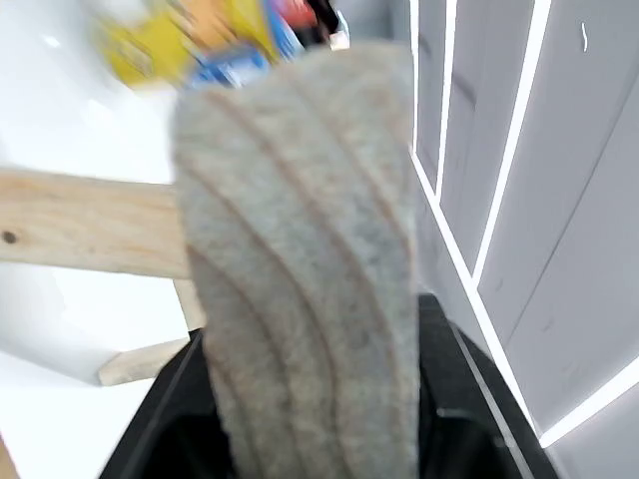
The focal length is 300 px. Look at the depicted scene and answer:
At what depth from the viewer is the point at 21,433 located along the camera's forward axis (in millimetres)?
189

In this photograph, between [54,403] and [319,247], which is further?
[54,403]

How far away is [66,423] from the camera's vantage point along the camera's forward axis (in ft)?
0.739

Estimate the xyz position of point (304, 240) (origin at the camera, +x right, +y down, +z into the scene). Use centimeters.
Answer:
(-0.4, -0.3, 5.0)

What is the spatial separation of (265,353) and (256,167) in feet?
0.105

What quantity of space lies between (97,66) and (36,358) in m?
0.300

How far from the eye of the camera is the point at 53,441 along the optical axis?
0.211 m

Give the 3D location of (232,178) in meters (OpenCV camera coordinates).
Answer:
(-0.015, -0.013, 0.048)

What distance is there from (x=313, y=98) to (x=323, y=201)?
1.5cm

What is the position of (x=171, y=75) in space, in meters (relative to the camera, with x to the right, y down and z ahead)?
(-0.186, -0.224, 0.366)

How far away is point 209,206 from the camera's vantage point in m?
0.049

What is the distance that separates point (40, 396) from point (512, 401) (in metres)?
0.288

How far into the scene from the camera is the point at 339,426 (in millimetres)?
57

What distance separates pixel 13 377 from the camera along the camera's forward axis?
0.637 ft

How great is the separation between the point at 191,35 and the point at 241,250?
42.3 cm

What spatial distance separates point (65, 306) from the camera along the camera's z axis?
0.245m

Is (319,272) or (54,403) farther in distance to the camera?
(54,403)

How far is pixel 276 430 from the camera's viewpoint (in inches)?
2.26

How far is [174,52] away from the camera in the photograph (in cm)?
35.8

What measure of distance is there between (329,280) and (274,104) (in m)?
0.029

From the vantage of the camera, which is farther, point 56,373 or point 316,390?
point 56,373
